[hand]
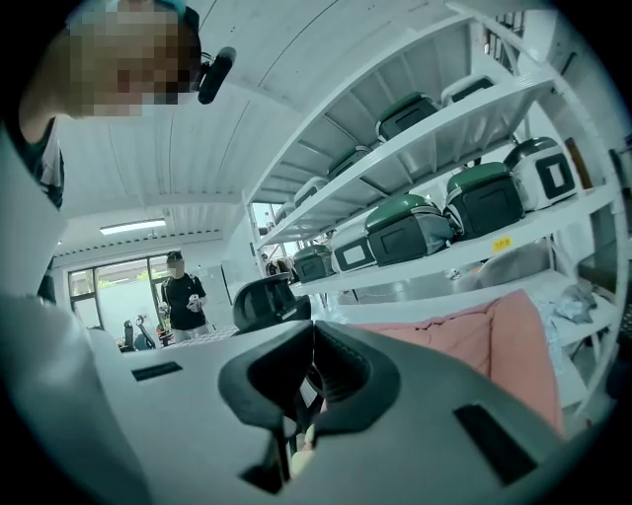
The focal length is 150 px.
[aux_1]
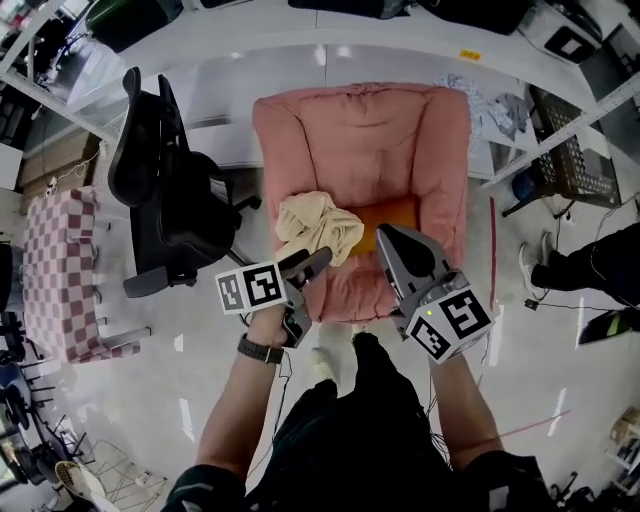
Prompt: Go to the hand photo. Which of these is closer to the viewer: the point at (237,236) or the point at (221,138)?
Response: The point at (221,138)

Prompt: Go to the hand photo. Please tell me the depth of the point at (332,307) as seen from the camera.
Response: 1.46 metres

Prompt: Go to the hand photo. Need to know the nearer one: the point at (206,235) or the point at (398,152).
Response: The point at (398,152)

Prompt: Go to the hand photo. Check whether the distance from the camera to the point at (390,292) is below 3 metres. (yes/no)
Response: Yes

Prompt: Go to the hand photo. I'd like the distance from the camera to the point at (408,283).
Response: 2.38 metres

